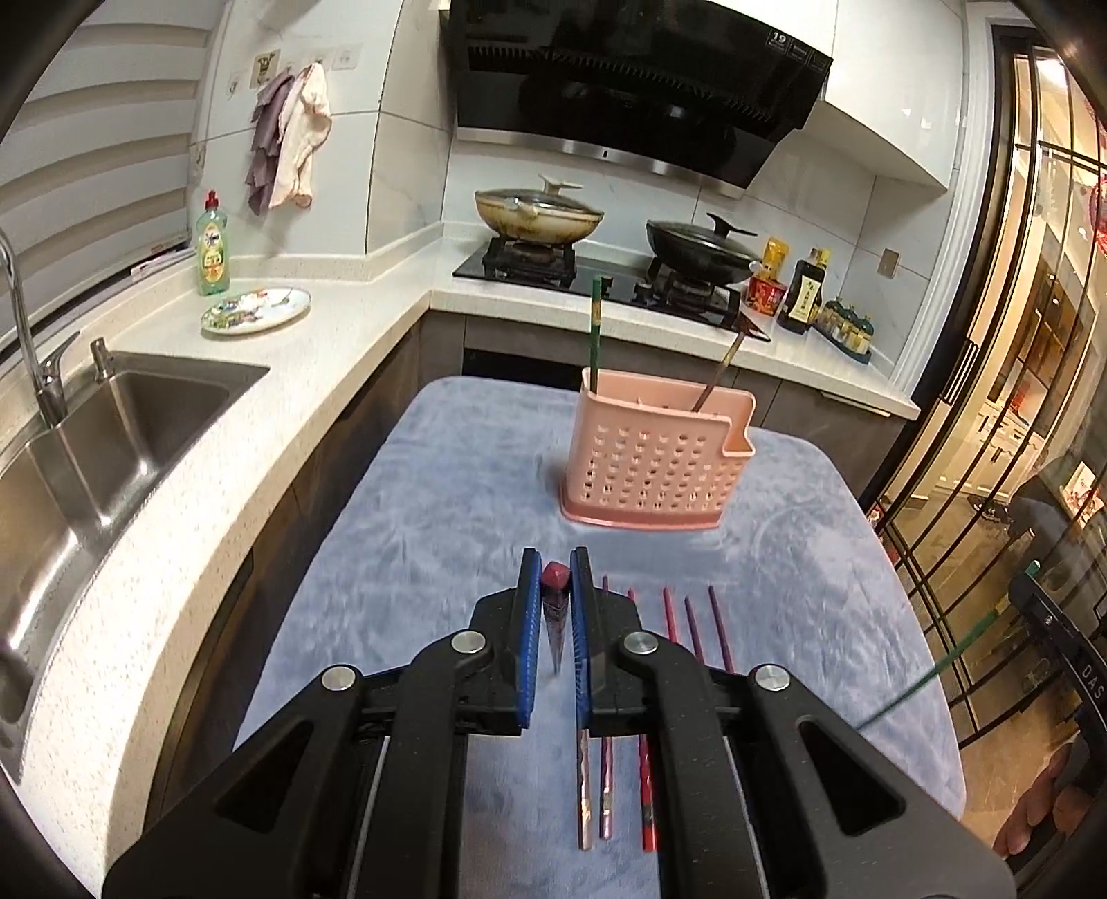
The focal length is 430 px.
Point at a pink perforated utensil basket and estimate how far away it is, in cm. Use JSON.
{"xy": [651, 463], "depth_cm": 39.7}
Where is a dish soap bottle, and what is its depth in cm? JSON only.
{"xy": [213, 260], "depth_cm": 59.0}
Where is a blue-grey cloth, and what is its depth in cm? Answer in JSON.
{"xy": [440, 523], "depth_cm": 40.6}
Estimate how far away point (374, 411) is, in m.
0.625
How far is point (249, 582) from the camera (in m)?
0.312
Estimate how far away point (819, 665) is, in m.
0.319
